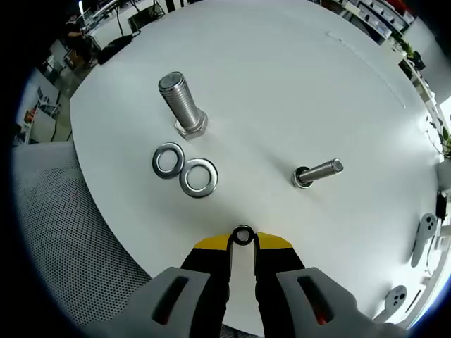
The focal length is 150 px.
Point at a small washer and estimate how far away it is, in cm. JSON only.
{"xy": [196, 162], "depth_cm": 13.4}
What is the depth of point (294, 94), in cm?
15.4
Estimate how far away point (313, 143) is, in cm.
14.2
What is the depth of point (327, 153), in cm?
14.0
